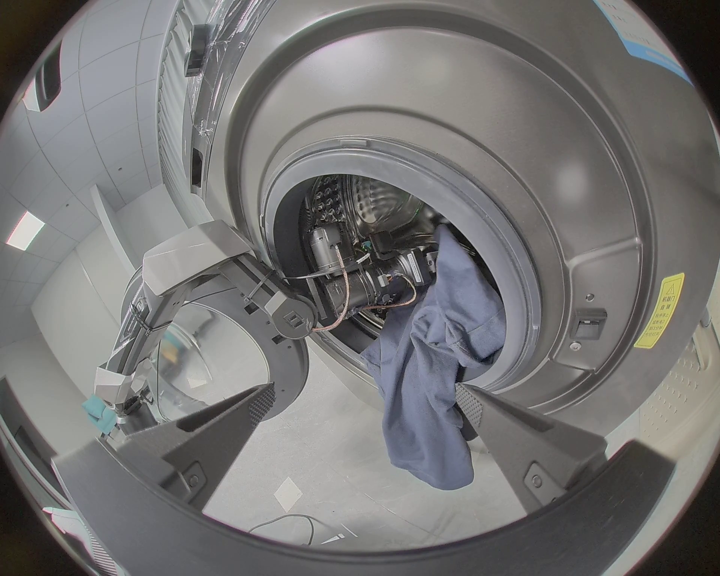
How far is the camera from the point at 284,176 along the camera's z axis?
144mm

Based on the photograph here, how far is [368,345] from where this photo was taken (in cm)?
34.8

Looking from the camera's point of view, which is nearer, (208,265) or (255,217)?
(208,265)

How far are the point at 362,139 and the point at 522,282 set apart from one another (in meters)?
0.120

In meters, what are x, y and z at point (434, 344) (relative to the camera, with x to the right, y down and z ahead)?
(0.091, 0.070, 0.229)

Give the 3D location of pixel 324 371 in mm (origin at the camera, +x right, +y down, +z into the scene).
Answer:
(-166, 387, 855)

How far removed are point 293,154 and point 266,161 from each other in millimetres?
43

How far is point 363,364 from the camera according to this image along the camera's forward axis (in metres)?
0.346

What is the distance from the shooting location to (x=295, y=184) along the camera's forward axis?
14.2cm

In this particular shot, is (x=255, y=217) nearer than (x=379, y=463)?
Yes

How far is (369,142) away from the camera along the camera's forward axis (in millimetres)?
92

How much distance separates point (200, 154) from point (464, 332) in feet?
1.304

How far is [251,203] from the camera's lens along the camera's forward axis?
21.0cm

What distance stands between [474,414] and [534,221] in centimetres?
9.7

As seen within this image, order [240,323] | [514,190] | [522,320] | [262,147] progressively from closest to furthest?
1. [514,190]
2. [522,320]
3. [262,147]
4. [240,323]

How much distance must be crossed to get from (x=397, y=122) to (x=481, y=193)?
55 mm

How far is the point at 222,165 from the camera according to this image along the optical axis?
0.175 metres

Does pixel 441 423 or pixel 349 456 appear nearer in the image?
pixel 441 423

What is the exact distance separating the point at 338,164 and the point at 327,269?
0.145m

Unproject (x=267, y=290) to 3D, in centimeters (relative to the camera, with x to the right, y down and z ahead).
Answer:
(-11.6, 0.3, 22.8)

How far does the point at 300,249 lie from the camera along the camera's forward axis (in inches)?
11.21

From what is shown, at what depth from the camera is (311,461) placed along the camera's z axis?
1.635 ft

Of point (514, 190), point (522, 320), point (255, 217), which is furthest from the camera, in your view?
point (255, 217)
